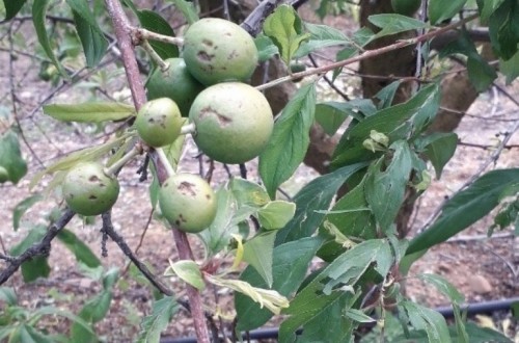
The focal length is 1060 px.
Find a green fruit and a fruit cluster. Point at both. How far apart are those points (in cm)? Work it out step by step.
Green fruit: pixel (231, 122), depth ≈ 39.9 cm
Fruit cluster: pixel (209, 115), depth ≈ 39.8 cm
Gap across the image ≈ 0.9 cm
Depth gap = 39.9 - 39.8 = 0.1 cm
Total distance = √(gap across the image² + depth gap²) = √(0.9² + 0.1²) = 0.9 cm
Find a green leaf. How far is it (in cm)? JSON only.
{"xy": [289, 139], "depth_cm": 52.4}
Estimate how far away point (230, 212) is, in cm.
43.6
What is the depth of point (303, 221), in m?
0.60
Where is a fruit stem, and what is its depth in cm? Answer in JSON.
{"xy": [158, 36], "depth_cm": 41.1}
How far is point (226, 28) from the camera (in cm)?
42.8
